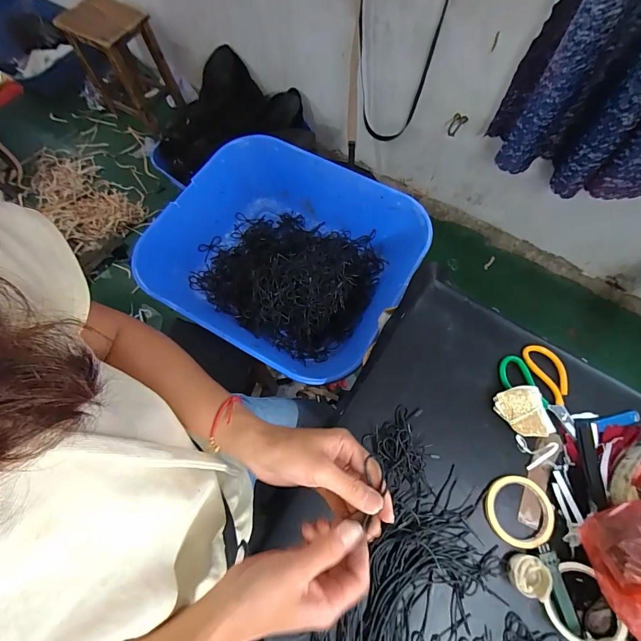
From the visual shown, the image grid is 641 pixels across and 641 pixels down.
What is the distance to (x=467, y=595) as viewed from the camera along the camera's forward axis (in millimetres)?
507

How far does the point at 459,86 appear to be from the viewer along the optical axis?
3.862 ft

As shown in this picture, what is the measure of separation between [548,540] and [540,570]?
43mm

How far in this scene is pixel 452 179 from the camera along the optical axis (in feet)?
4.802

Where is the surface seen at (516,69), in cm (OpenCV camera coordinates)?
(55.3, -70.9, 103.5)

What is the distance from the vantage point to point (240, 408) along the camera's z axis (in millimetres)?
336

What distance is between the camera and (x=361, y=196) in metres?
0.945

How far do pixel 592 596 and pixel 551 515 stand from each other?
4.00 inches

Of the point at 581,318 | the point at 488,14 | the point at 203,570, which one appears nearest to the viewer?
the point at 203,570

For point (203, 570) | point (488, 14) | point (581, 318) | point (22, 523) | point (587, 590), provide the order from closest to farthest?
point (22, 523), point (203, 570), point (587, 590), point (488, 14), point (581, 318)

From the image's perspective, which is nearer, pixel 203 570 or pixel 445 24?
pixel 203 570

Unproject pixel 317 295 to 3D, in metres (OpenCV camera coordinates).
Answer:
(-0.006, -0.060, 0.870)

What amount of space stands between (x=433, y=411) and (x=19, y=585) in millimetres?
531

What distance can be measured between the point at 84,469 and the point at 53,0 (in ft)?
9.351

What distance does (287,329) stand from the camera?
3.023ft

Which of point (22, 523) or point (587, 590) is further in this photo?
point (587, 590)

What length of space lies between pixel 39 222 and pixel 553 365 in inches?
28.24

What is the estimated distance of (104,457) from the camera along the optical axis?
0.208 m

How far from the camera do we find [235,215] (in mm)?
1038

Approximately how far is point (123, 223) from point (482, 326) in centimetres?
155.0

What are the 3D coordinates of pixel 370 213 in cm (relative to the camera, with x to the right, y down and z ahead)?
(13.1, -28.0, 95.7)

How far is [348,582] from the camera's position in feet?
0.944

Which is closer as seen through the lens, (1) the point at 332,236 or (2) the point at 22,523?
(2) the point at 22,523
